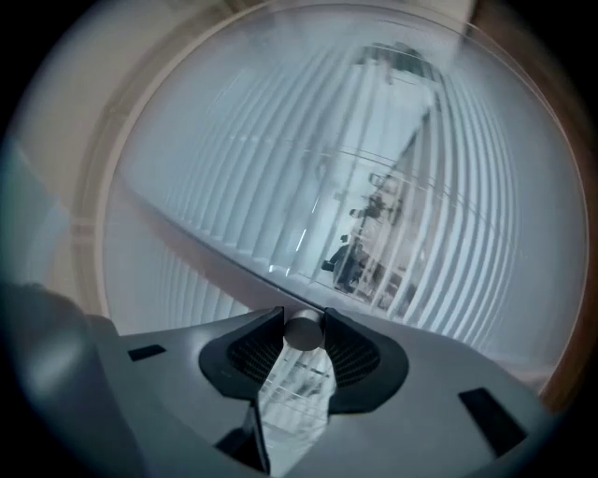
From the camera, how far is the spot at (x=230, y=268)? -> 0.123 meters.
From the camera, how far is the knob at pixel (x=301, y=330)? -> 0.100 meters.
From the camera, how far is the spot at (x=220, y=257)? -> 0.127 meters.
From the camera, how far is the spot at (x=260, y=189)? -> 0.149 meters.
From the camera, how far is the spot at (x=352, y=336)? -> 0.070 meters.
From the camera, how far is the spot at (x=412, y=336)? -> 0.095 meters.
